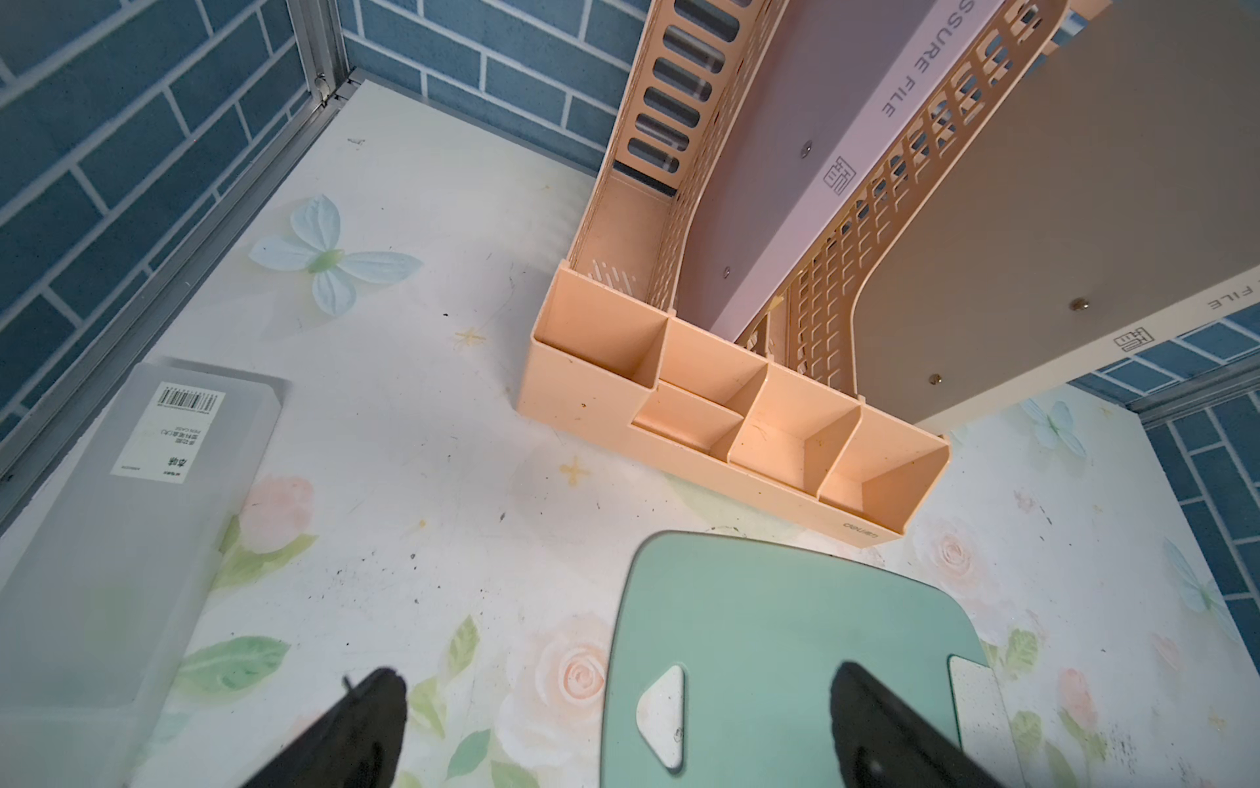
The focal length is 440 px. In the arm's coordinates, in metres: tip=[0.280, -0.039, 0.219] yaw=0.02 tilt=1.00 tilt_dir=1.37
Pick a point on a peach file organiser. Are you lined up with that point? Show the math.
Peach file organiser: pixel (689, 400)
Where the gripper would land if lowered straight down: (502, 674)
Error right in the image ≈ 0.107 m
Error up in the image ≈ 0.165 m
Image right, in the arm's axes = (cos(yaw), sin(yaw)) = (cos(0.02), sin(0.02)) = (1.000, 0.020)
Image up, in the arm's axes = (-sin(yaw), cos(yaw)) = (-0.020, 1.000)
Move = error right * image right + error up * image up = 0.107 * (1.000, 0.020) + 0.165 * (-0.020, 1.000) = (0.104, 0.167) m
New position = tip + move = (0.280, -0.039) + (0.104, 0.167) = (0.384, 0.128) m
Length of the move = sqrt(0.104^2 + 0.167^2) = 0.197 m
Lined up (within 0.02 m)? 0.197 >= 0.02, so no
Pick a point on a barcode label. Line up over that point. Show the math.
Barcode label: pixel (199, 400)
Where the gripper would land if lowered straight down: (502, 674)
Error right in the image ≈ -0.196 m
Error up in the image ≈ 0.135 m
Image right, in the arm's axes = (cos(yaw), sin(yaw)) = (cos(0.02), sin(0.02)) = (1.000, 0.020)
Image up, in the arm's axes = (-sin(yaw), cos(yaw)) = (-0.020, 1.000)
Move = error right * image right + error up * image up = -0.196 * (1.000, 0.020) + 0.135 * (-0.020, 1.000) = (-0.199, 0.131) m
New position = tip + move = (0.280, -0.039) + (-0.199, 0.131) = (0.081, 0.092) m
Length of the move = sqrt((-0.199)^2 + 0.131^2) = 0.238 m
Lined up before moving (within 0.02 m)? 0.238 >= 0.02, so no
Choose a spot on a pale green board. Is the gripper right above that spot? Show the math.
Pale green board: pixel (758, 614)
Where the gripper would land if lowered straight down: (502, 674)
Error right in the image ≈ 0.188 m
Error up in the image ≈ 0.038 m
Image right, in the arm's axes = (cos(yaw), sin(yaw)) = (cos(0.02), sin(0.02)) = (1.000, 0.020)
Image up, in the arm's axes = (-sin(yaw), cos(yaw)) = (-0.020, 1.000)
Move = error right * image right + error up * image up = 0.188 * (1.000, 0.020) + 0.038 * (-0.020, 1.000) = (0.187, 0.042) m
New position = tip + move = (0.280, -0.039) + (0.187, 0.042) = (0.467, 0.003) m
Length of the move = sqrt(0.187^2 + 0.042^2) = 0.192 m
Lined up (within 0.02 m)? 0.192 >= 0.02, so no
